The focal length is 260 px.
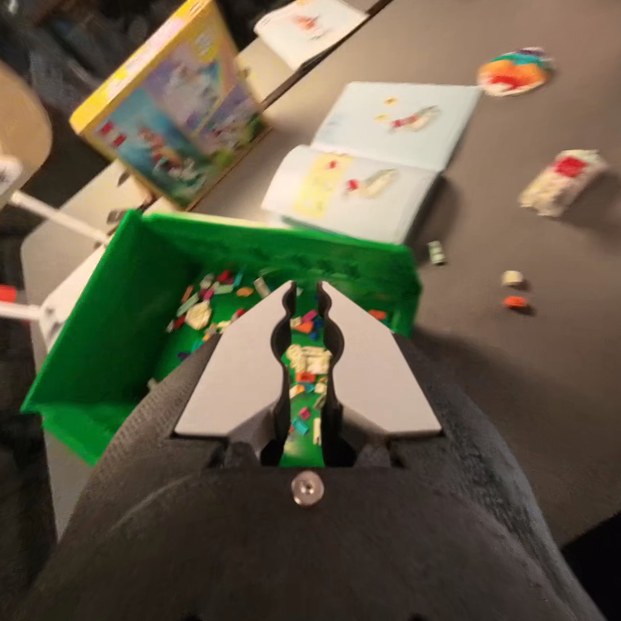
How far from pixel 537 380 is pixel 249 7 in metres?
3.00

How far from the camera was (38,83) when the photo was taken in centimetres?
153.5

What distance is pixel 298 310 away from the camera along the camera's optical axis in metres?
0.29

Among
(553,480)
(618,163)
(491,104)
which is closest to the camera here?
(553,480)

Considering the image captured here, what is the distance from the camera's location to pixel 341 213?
0.28 metres

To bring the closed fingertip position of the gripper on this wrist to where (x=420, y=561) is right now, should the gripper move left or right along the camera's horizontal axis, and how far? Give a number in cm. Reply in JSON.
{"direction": "right", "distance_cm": 1.7}

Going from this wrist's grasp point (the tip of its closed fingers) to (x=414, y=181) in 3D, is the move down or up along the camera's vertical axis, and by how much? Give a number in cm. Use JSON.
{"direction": "up", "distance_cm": 11.4}

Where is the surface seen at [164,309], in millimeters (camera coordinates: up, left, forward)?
(2, 181, 322)

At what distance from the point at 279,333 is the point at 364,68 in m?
0.46

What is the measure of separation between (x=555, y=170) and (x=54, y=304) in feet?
2.12

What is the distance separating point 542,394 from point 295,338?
215mm

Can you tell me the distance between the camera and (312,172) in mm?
300

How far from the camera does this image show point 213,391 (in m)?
0.07

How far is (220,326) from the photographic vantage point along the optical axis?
303 mm

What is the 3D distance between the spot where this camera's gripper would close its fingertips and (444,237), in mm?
187

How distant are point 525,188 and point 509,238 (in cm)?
5.7

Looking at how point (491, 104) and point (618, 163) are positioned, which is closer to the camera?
point (618, 163)

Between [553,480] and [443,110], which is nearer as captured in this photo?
[553,480]

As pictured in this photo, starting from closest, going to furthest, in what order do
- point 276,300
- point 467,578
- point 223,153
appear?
point 467,578 → point 276,300 → point 223,153

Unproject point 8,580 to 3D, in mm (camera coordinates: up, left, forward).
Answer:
(-1132, 1268, 1094)

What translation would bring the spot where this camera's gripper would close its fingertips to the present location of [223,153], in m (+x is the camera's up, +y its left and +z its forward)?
(0.206, 0.122, 0.216)

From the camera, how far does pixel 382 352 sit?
8.8 cm

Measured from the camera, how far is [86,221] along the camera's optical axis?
1.533ft

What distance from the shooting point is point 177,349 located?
0.32 meters

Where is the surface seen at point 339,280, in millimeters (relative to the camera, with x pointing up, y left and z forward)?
(28, -27, 238)

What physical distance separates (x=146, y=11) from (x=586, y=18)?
2.86m
